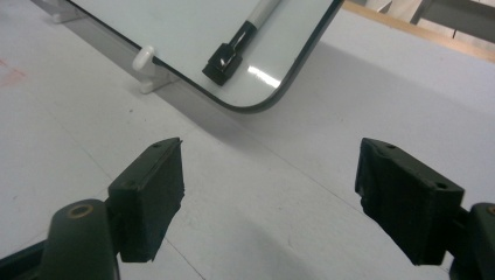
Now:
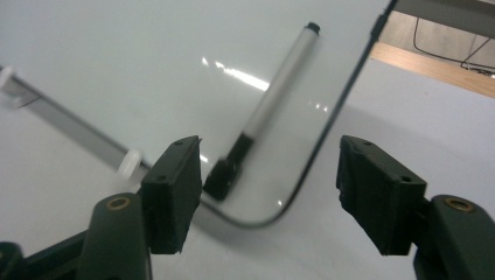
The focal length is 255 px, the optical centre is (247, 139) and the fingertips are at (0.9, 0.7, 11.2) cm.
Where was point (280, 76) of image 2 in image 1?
out of view
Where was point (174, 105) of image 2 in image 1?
[188, 8]
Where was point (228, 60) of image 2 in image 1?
out of view
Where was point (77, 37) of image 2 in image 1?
out of view
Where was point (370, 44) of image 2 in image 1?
out of view
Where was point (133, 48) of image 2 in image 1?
out of view
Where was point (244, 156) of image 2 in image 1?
[245, 48]
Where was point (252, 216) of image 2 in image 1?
[246, 100]
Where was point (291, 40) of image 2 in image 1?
out of view
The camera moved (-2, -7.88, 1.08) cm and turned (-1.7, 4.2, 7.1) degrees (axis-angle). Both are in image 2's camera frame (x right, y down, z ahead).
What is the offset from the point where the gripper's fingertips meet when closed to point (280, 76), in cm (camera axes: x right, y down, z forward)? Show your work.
Match in image 1: out of view, so can't triangulate
Depth by eye ≈ 15.4 cm
Right of the camera = (x - centre x) × depth / focal length = (280 - 247) × 15.4 / 255 = 2.0 cm
Down from the camera = (y - centre y) × depth / focal length = (76 - 139) × 15.4 / 255 = -3.8 cm
From the fingertips = (right, down, depth) - fingertips = (2.0, -3.8, 15.4) - (0.9, 0.7, 11.2) = (1.1, -4.5, 4.2) cm
Would closing now pinch that exact spot? no
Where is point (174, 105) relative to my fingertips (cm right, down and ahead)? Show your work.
Match in image 1: (188, 8)
Lens distortion: small
With the camera's turn undone = (188, 8) rotated by (1.7, -4.2, -7.1) degrees = (150, 5)
Disparity in y = 5 - 105 = -100 px
Pixels from centre = 5 - 139 = -134 px
Depth = (focal length × move down - pixels from centre × move ahead) / disparity = (255 × (-7.88) - (-134) × 1.08) / (-100) = (-2009.4 - (-144.72)) / (-100) = -1864.68 / (-100) = 18.6 cm
Right of the camera = (x - centre x) × depth / focal length = (174 - 247) × 18.6 / 255 = -5.3 cm
Down from the camera = (y - centre y) × depth / focal length = (105 - 139) × 18.6 / 255 = -2.5 cm
From the fingertips = (right, down, depth) - fingertips = (-5.3, -2.5, 18.6) - (0.9, 0.7, 11.2) = (-6.2, -3.2, 7.4) cm
Would closing now pinch that exact spot? no
